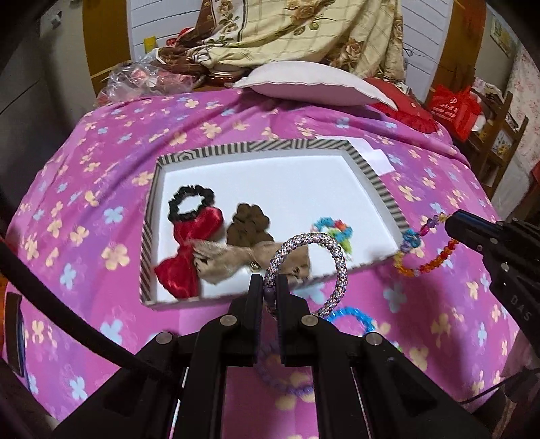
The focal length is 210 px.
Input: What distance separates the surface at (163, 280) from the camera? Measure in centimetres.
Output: 19.7 centimetres.
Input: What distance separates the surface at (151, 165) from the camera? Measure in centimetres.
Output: 32.1 centimetres.
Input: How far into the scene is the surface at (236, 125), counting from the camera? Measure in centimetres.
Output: 40.2 centimetres.
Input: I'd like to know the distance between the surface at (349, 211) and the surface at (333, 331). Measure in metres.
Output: 0.248 metres.
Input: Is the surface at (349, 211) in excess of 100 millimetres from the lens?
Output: Yes.
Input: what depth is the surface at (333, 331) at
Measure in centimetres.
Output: 6.9 centimetres.
